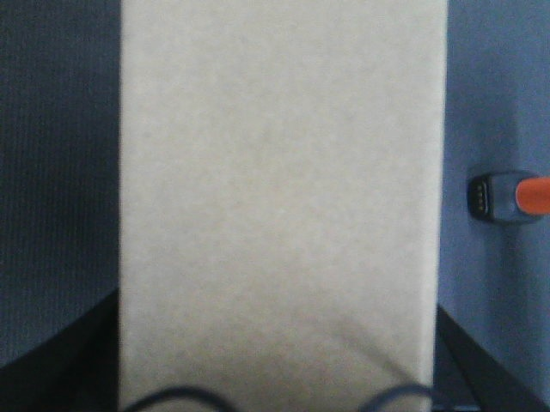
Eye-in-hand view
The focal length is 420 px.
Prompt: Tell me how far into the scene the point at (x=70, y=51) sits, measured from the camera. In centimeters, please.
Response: That's 23.2 cm.

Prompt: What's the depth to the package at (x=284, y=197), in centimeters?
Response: It's roughly 7.8 cm from the lens.

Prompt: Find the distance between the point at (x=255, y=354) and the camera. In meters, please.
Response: That's 0.072 m.

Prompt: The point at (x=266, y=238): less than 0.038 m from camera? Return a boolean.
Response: false

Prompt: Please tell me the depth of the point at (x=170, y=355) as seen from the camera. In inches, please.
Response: The camera is 2.9 in from the point at (x=170, y=355).

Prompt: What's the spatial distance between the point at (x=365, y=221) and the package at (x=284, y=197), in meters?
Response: Around 0.015 m.

